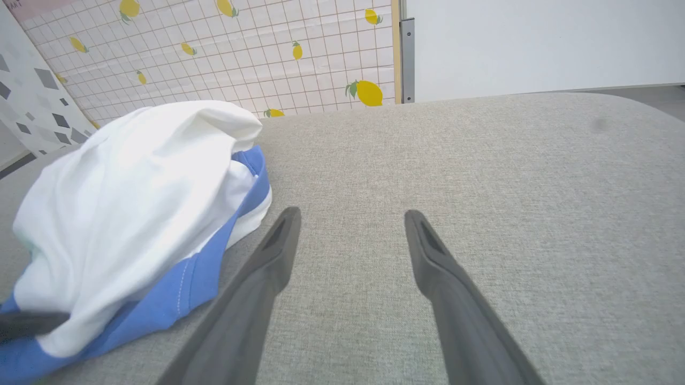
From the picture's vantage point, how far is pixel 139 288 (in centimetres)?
15.4

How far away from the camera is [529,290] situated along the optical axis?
0.146m

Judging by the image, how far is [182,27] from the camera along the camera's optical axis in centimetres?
80.9

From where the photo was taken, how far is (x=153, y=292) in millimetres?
150

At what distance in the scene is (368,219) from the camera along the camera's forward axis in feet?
0.654

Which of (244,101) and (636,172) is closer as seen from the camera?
(636,172)

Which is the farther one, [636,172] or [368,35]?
[368,35]

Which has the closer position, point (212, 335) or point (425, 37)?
point (212, 335)

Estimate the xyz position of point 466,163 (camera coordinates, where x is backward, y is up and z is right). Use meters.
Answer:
(-0.238, 0.026, 0.112)

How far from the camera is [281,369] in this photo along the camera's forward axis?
0.434 ft

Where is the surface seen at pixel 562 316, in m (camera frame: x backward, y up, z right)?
(-0.133, -0.065, 0.114)

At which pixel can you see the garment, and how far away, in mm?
(133, 213), 158 mm

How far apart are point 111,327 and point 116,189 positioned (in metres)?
0.083

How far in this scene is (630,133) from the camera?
25.6 centimetres

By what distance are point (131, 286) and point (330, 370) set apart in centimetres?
12.4

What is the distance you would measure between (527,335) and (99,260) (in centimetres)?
23.9

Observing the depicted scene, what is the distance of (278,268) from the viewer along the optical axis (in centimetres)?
8.2

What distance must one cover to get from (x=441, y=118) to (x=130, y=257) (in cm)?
32.4
